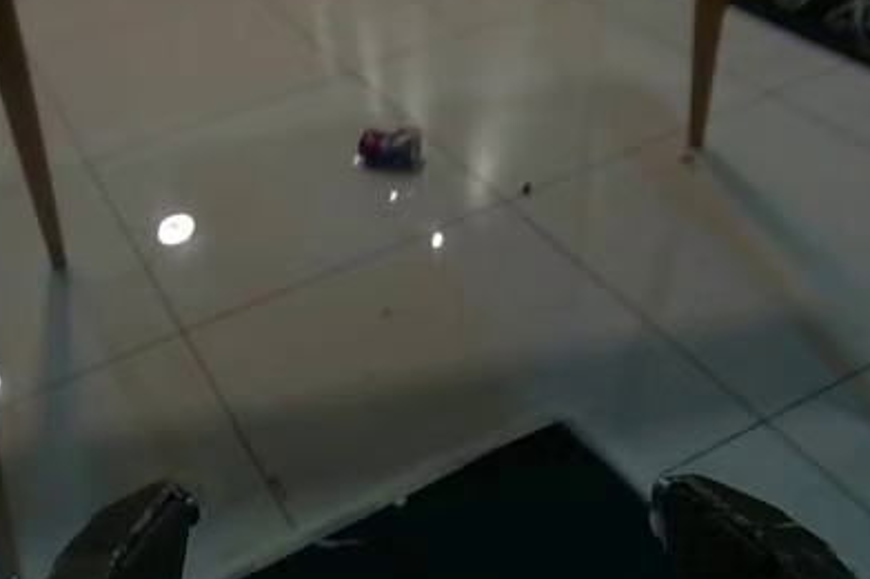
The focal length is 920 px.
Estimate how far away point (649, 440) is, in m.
1.06
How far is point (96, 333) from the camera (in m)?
1.28
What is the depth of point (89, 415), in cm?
117.3
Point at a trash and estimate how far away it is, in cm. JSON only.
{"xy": [385, 149], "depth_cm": 149.2}
